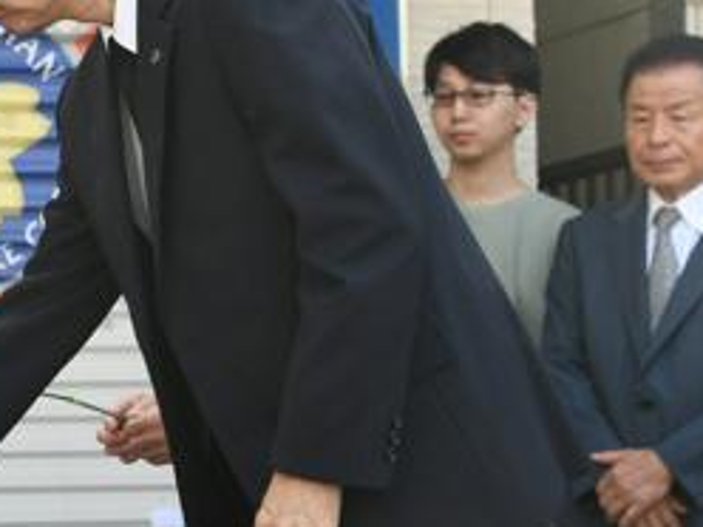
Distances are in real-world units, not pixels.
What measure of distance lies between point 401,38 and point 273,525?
518 centimetres

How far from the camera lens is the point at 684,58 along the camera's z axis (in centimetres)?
858

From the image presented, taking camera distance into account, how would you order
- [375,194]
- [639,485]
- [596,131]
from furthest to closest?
[596,131]
[639,485]
[375,194]

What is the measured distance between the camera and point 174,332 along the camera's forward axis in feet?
14.7

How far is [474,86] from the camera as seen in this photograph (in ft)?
29.0

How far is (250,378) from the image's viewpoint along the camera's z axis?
175 inches

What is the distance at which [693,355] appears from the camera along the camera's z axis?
8.36 metres

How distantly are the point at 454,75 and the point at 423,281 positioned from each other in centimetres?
456

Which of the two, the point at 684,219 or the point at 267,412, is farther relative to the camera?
the point at 684,219

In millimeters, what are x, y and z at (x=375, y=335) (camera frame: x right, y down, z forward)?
(36, 108, 4240)

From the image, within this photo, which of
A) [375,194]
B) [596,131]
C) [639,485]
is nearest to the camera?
[375,194]

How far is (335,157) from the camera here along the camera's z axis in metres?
4.27

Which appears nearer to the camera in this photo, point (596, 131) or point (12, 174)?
point (12, 174)

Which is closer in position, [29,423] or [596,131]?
[29,423]

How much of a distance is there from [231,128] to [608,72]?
24.3 ft

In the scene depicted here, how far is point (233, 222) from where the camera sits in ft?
14.6

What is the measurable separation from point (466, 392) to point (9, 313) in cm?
107

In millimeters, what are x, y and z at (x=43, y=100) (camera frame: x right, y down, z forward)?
(-982, -522, 9011)

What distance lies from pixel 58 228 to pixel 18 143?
3.82 metres

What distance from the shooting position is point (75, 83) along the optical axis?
4887mm

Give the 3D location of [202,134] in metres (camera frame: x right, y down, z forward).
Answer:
(-0.23, -0.20, 4.47)

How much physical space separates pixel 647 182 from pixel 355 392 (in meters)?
4.59

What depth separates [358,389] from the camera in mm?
4230
